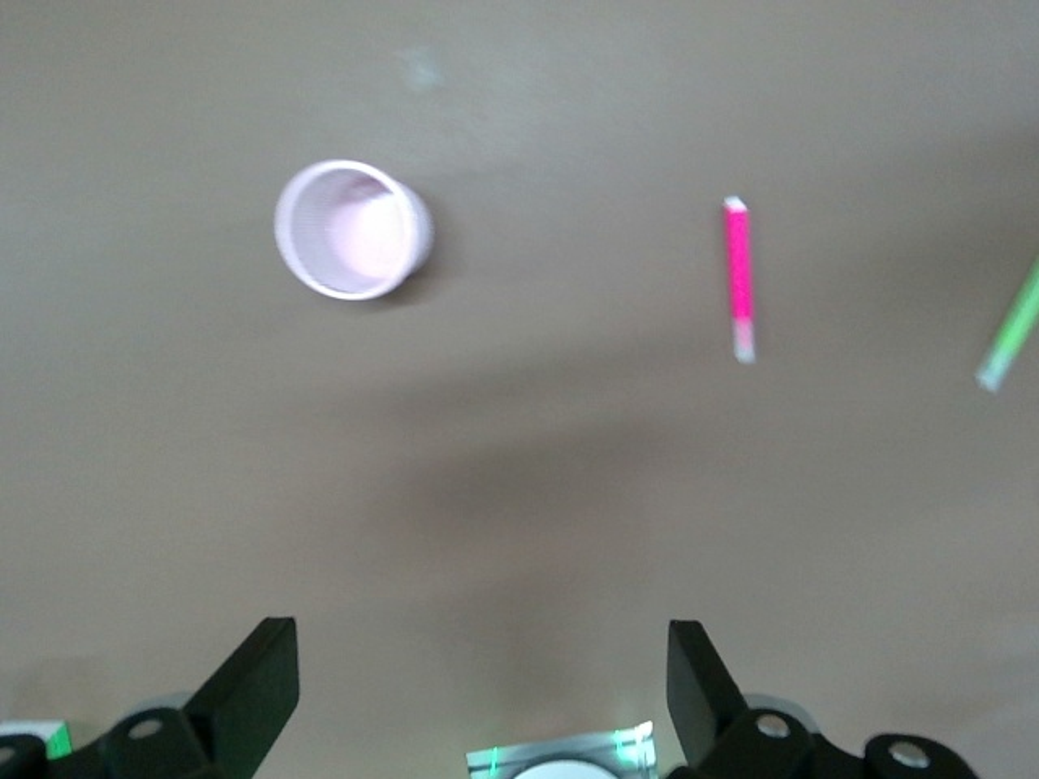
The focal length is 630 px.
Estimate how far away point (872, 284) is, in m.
0.516
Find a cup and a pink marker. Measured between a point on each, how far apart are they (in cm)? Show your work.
Cup: at (351, 228), depth ≈ 48.6 cm
Pink marker: at (737, 218), depth ≈ 49.4 cm
Gap across the image ≈ 30.2 cm
Depth gap = 49.4 − 48.6 = 0.8 cm
Distance = √(gap across the image² + depth gap²) = √(30.2² + 0.8²) = 30.2 cm
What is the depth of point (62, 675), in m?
0.610
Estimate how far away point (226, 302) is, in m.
0.510
